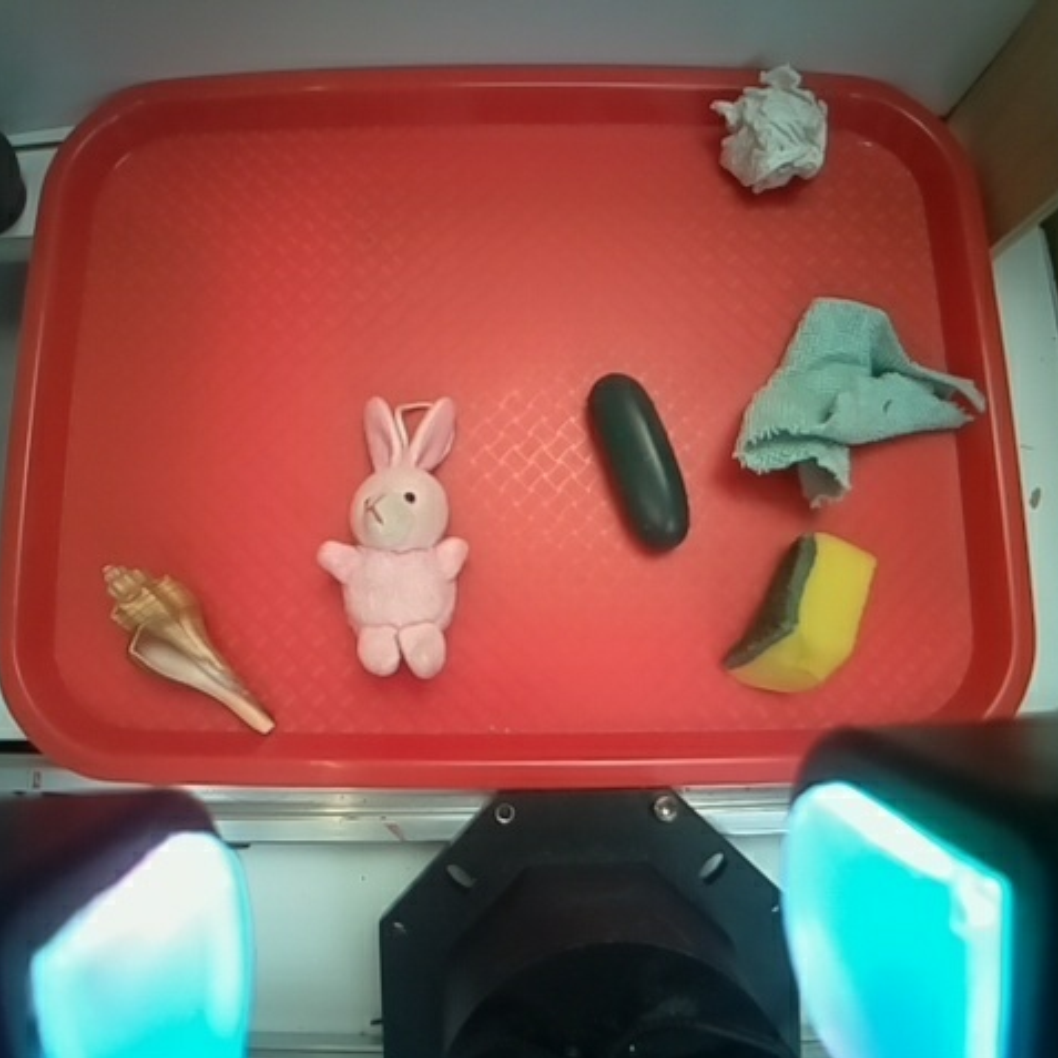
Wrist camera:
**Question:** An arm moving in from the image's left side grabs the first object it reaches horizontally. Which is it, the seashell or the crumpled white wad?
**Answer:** the seashell

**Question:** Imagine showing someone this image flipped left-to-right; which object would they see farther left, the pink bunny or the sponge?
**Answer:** the sponge

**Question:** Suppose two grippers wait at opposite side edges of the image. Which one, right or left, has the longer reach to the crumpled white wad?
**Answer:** left

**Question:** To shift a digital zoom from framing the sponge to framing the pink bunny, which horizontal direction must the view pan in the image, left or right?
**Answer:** left

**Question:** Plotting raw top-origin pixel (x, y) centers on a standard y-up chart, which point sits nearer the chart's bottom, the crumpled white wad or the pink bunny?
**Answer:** the crumpled white wad

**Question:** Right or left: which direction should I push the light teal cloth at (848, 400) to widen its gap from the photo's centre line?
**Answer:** right

